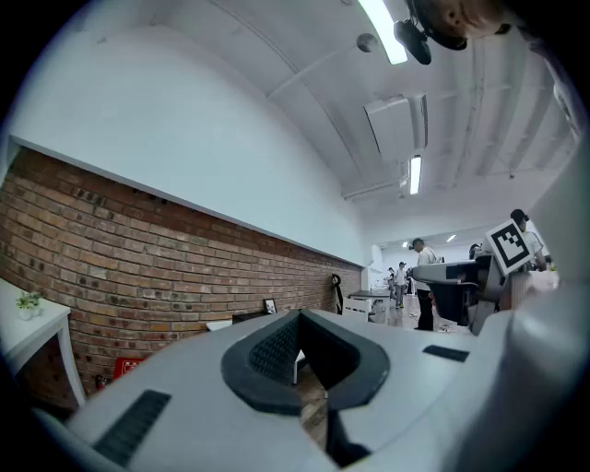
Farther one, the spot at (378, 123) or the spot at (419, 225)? The spot at (419, 225)
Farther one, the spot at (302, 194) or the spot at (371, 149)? The spot at (371, 149)
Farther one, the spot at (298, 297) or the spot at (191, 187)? The spot at (298, 297)
